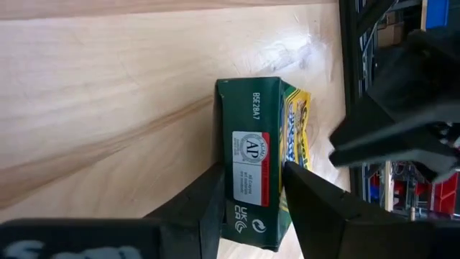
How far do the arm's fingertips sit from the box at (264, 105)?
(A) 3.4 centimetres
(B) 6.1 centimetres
A

